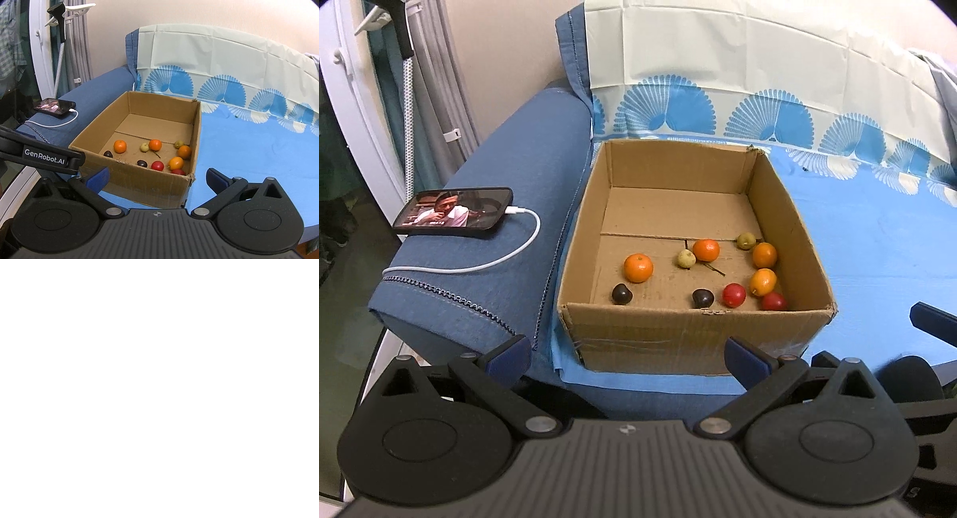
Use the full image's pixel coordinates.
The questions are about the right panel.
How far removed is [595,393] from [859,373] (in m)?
0.314

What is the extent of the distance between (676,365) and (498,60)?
1.005 m

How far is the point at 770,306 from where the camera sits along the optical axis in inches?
13.46

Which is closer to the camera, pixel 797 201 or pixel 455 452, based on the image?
pixel 455 452

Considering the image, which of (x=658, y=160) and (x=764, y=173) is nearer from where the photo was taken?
(x=764, y=173)

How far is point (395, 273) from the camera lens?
24.5cm

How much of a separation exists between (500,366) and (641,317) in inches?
6.65

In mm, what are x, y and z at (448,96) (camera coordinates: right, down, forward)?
(-573, -539, 687)

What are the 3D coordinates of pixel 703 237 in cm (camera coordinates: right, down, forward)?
(11.3, -4.6, 45.3)

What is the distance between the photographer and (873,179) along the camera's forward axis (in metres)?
0.602

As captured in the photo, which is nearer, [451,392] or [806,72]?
[451,392]

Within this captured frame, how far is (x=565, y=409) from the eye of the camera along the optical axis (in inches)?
12.96

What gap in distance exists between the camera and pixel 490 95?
2.675 ft

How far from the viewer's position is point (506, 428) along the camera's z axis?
0.182 ft

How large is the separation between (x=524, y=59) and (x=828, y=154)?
0.970 meters

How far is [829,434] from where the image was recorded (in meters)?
0.048

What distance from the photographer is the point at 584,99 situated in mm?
640
